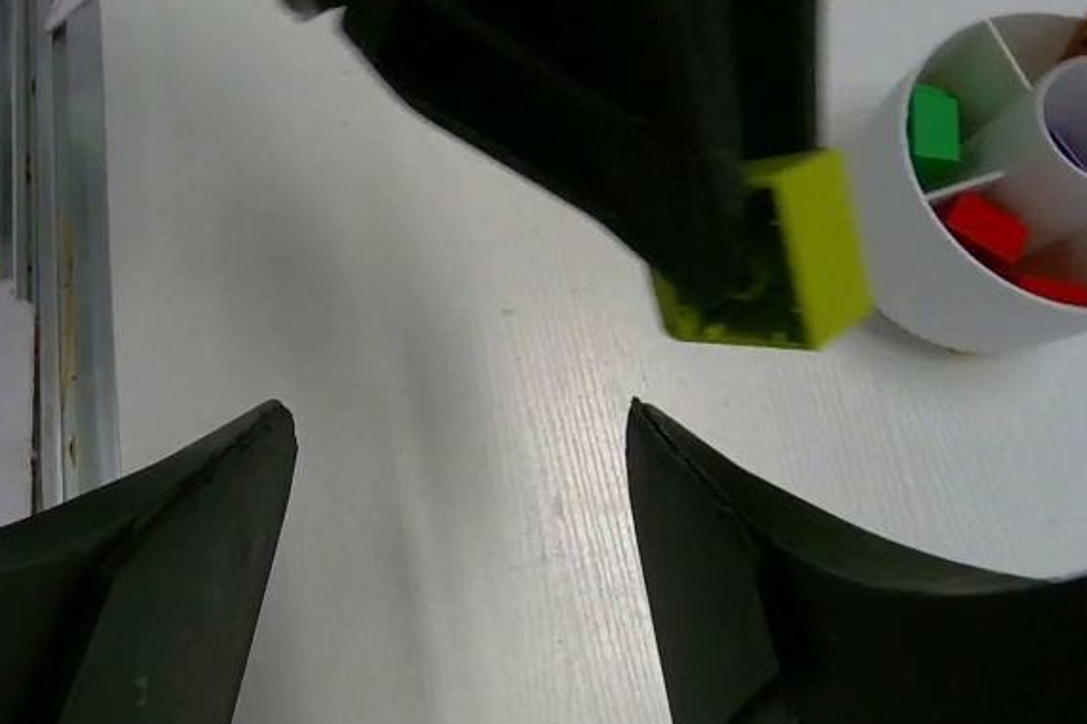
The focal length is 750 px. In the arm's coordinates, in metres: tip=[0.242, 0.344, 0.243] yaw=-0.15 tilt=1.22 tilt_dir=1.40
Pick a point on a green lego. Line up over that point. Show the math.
Green lego: at (935, 147)
Spot straight below the gripper: (457, 523)
Error right in the image ≈ 0.206 m
Error up in the image ≈ 0.154 m
Image right, in the arm's axes = (cos(yaw), sin(yaw)) = (cos(-0.15), sin(-0.15)) = (0.989, -0.149)
Image up, in the arm's axes = (-sin(yaw), cos(yaw)) = (0.149, 0.989)
Move = error right × image right + error up × image up = 0.206 × (0.989, -0.149) + 0.154 × (0.149, 0.989) = (0.227, 0.122) m
Target = tip + move = (0.242, 0.344) + (0.227, 0.122) = (0.469, 0.466) m
Distance to move = √(0.227² + 0.122²) = 0.258 m
Already lined up (within 0.02 m)? 0.258 ≥ 0.02, so no
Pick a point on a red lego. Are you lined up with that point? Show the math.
Red lego: at (991, 230)
Spot straight below the gripper: (457, 523)
Error right in the image ≈ 0.225 m
Error up in the image ≈ 0.114 m
Image right, in the arm's axes = (cos(yaw), sin(yaw)) = (cos(-0.15), sin(-0.15)) = (0.989, -0.149)
Image up, in the arm's axes = (-sin(yaw), cos(yaw)) = (0.149, 0.989)
Move = error right × image right + error up × image up = 0.225 × (0.989, -0.149) + 0.114 × (0.149, 0.989) = (0.240, 0.079) m
Target = tip + move = (0.242, 0.344) + (0.240, 0.079) = (0.482, 0.423) m
Distance to move = √(0.240² + 0.079²) = 0.253 m
Lined up (within 0.02 m)? 0.253 ≥ 0.02, so no
